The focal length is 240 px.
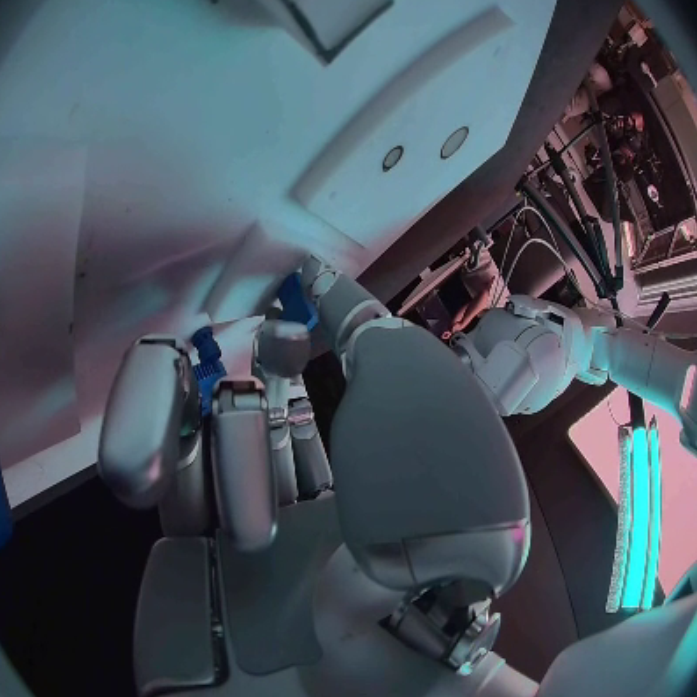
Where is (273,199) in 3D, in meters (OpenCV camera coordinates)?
(-0.030, -0.048, 0.085)

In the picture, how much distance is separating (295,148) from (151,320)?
8.5 cm

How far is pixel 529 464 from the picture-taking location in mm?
1653

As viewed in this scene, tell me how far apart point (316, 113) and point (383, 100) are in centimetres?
2.7

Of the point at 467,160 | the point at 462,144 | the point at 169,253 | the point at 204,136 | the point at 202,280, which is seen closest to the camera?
the point at 204,136

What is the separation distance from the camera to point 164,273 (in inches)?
2.81

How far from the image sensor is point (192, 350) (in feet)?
0.420

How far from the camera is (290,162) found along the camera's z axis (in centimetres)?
7.5

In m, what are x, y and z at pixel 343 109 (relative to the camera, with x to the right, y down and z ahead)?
(-0.001, -0.068, 0.068)

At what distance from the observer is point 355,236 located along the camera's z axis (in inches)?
5.66

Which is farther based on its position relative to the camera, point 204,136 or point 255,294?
point 255,294

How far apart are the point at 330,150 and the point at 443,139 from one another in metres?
0.069

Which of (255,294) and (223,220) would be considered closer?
(223,220)

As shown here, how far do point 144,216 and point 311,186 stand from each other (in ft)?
0.204

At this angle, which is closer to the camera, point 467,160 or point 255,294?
point 255,294

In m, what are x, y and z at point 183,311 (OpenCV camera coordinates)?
(-0.080, -0.015, 0.097)

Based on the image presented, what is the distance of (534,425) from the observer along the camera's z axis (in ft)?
6.307

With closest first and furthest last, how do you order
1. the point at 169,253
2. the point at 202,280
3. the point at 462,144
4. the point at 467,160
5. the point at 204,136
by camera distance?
the point at 204,136 → the point at 169,253 → the point at 202,280 → the point at 462,144 → the point at 467,160

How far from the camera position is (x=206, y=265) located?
0.087 meters

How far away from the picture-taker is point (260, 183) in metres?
0.074

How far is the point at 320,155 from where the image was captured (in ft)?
0.266

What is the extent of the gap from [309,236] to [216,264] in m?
0.051

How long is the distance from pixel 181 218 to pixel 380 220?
0.400 feet
